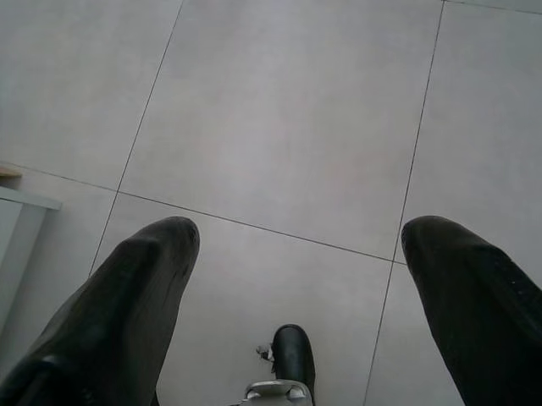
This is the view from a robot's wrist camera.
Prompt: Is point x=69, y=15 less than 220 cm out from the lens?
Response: yes

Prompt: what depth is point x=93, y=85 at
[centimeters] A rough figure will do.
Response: 82

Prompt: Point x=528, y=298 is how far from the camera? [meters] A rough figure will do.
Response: 0.06

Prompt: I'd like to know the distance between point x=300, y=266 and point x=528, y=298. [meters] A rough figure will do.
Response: 0.62

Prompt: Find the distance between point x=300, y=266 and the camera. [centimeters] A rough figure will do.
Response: 67

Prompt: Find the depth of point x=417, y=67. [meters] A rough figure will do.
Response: 0.73

